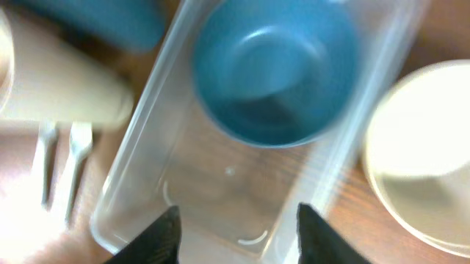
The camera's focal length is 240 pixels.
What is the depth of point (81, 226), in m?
0.33
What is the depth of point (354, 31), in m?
0.23
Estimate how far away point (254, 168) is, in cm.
30.1
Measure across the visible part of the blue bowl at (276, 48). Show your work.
Physical size: about 16.6 cm
Opposite edges: (193, 73), (355, 73)
Size in the image = 355 - 193 = 162 px
